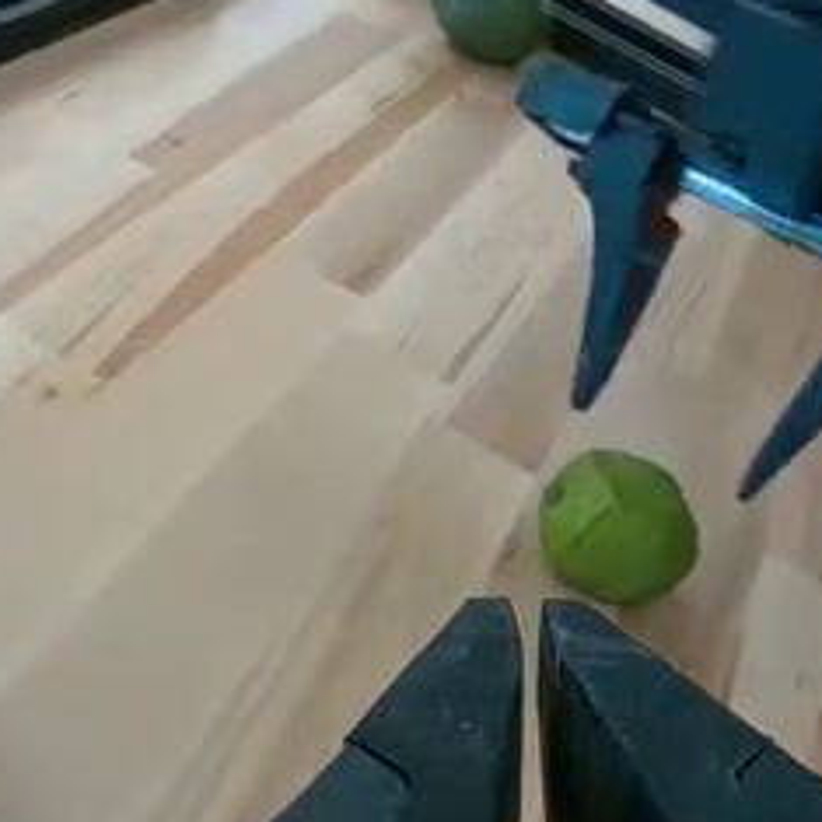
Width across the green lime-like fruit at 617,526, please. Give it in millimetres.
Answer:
That'd be about 50 millimetres.
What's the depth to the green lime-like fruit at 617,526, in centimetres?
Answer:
36.3 centimetres.
